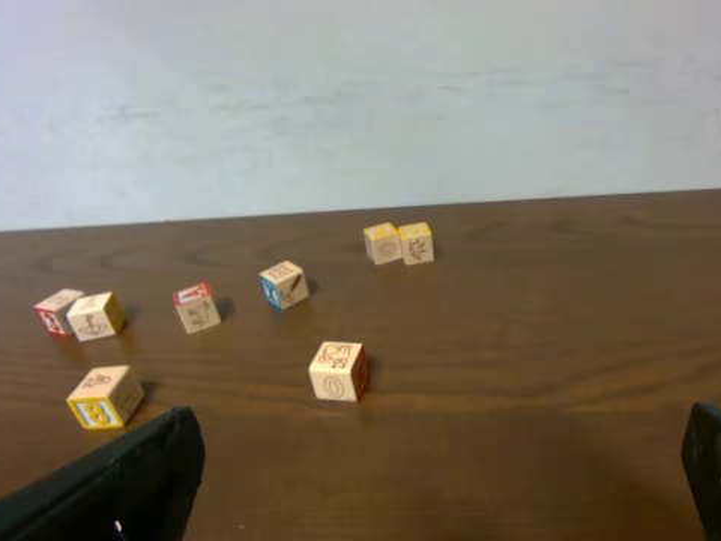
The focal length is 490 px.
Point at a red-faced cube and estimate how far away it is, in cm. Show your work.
Pixel: (51, 308)
Edge pixels: (50, 333), (62, 290)
Size in the image = sqrt((62 - 50)^2 + (333 - 290)^2) = 45 px
Actual size: about 4.0 cm
Distance = focal length * actual size / size in the image = 490 * 4.0 / 45 = 43.6 cm
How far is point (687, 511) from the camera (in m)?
0.249
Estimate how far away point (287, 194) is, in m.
0.616
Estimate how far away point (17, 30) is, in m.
0.538
